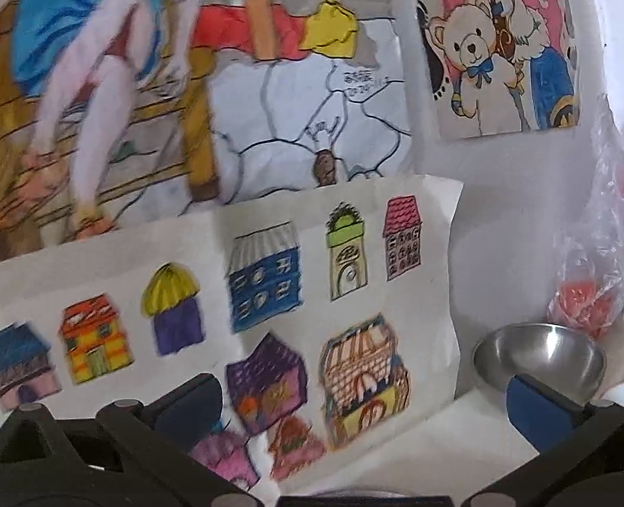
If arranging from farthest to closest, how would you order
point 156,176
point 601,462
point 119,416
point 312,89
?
point 312,89
point 156,176
point 119,416
point 601,462

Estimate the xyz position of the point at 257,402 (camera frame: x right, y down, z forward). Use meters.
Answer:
(-0.039, 0.102, 0.293)

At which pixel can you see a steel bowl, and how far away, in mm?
[540, 357], 372 mm

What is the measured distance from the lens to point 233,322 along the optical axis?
10.82 inches

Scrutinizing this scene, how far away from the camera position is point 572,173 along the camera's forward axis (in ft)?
1.457

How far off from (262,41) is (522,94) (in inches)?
10.52

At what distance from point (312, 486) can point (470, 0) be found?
0.438 m

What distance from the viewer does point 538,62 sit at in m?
0.386

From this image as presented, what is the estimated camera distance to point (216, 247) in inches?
10.24

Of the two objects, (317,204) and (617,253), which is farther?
(617,253)

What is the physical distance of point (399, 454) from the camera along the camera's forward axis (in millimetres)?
339

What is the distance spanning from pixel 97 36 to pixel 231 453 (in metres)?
0.283

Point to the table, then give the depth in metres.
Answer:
(437,448), 0.335 metres

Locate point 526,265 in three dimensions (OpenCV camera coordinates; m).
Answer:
(0.222, 0.011, 0.423)

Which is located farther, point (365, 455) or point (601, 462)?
point (365, 455)

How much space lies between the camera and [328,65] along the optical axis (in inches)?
11.02

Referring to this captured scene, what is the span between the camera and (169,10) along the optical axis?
223 mm

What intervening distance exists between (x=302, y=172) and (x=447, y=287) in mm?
170

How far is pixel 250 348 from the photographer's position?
284 mm
